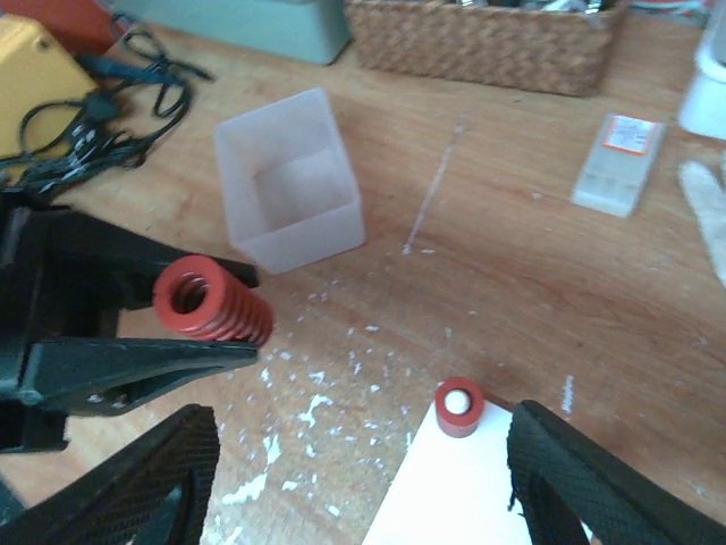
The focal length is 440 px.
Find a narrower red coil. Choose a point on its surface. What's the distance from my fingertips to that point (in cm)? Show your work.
Where the fingertips would meet: pixel (363, 422), depth ≈ 9.6 cm
Narrower red coil: pixel (205, 311), depth ≈ 15.9 cm
Ahead = object depth - fingertip depth = 15.9 - 9.6 = 6.3 cm
Right of the fingertips ≈ -5.6 cm
Down from the fingertips ≈ -1.8 cm
Distance = √(ahead² + right² + down²) = √(6.3² + (-5.6)² + (-1.8)²) = 8.6 cm
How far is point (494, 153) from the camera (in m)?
0.426
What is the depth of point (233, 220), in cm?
36.7
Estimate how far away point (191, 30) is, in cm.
60.2
